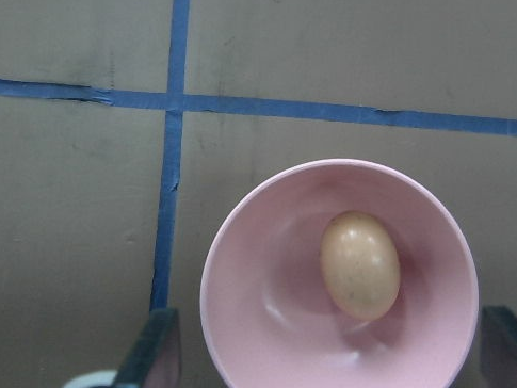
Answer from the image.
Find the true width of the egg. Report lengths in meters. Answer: 0.042 m
